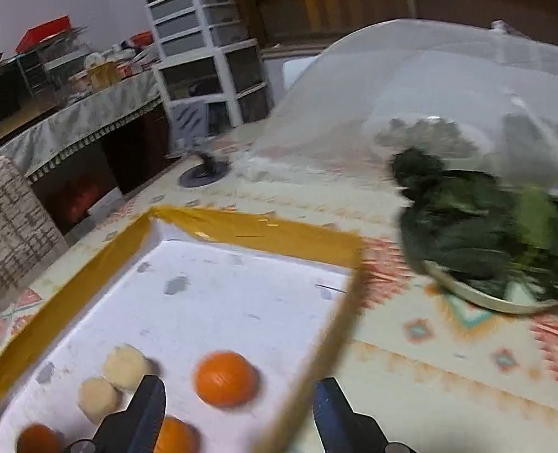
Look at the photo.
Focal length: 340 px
Q1. is pixel (420,416) behind pixel (245,46) depth-wise
Return a boolean.
A1. False

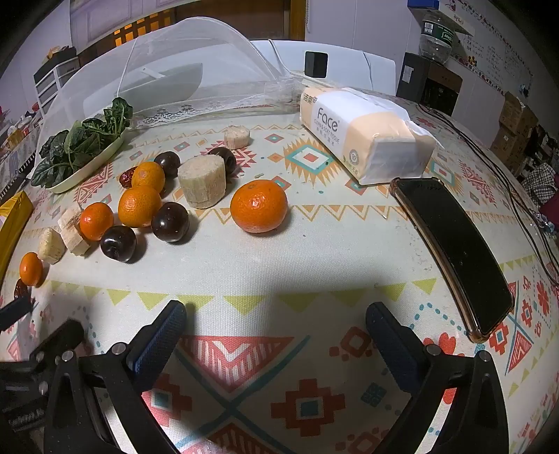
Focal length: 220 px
Q2. is pixel (167,310) behind pixel (273,292) depth-wise
Return a boolean.
A2. False

